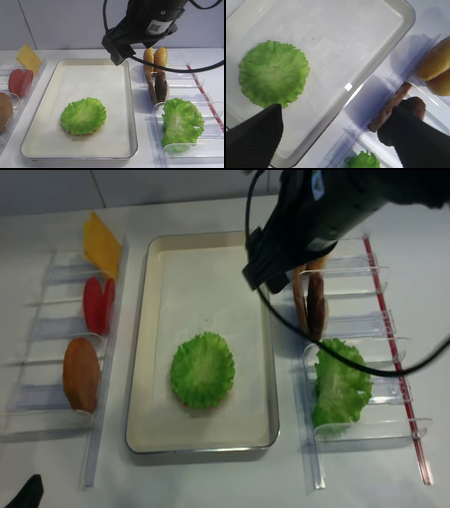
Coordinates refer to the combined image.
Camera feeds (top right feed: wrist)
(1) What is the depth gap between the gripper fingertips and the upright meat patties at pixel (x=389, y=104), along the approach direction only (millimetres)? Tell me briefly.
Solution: 98 mm from the fingertips.
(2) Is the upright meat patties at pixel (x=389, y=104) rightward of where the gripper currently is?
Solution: Yes.
